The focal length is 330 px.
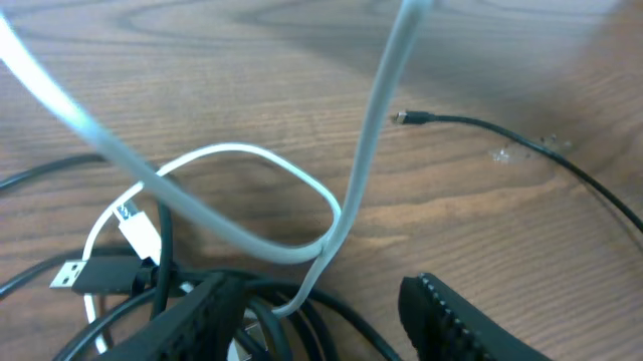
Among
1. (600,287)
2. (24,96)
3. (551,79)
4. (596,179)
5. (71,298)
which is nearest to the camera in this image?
(71,298)

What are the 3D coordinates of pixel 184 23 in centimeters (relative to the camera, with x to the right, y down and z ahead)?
(-12.5, -14.1, 29.0)

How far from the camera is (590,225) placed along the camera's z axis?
221mm

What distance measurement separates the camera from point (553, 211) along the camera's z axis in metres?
0.223

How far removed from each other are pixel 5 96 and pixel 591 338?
0.381 metres

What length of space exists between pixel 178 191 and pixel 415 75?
0.730 ft

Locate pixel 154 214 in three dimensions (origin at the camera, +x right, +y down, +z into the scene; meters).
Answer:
(-0.094, 0.019, 0.179)

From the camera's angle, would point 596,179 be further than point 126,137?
Yes

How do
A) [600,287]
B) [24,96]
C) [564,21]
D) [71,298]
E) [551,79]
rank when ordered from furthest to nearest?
[564,21]
[551,79]
[24,96]
[600,287]
[71,298]

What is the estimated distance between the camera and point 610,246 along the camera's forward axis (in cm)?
21.2

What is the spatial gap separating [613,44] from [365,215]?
430 mm

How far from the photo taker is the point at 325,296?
0.162 meters

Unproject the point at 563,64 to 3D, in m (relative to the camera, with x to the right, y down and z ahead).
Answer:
(0.258, -0.125, 0.348)

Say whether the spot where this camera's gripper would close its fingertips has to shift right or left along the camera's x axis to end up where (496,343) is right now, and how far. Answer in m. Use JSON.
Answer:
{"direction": "right", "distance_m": 0.034}

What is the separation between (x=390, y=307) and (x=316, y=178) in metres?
0.087

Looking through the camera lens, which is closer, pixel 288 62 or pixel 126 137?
pixel 126 137

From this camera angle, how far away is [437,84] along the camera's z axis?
29.1cm

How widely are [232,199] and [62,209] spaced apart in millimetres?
88

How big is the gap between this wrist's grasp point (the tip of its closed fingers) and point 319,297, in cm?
7.1

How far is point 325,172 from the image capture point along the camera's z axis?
21.3 centimetres

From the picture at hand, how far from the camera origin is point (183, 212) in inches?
7.01

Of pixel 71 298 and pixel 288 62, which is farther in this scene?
pixel 288 62

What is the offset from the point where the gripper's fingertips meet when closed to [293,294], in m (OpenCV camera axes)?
(-0.014, 0.023, 0.066)

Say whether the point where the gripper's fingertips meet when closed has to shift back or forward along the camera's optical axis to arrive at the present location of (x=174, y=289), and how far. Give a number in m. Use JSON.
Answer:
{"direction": "forward", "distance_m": 0.057}

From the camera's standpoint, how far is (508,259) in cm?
19.5

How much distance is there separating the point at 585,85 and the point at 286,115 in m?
0.311

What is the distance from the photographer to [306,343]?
15.1 cm
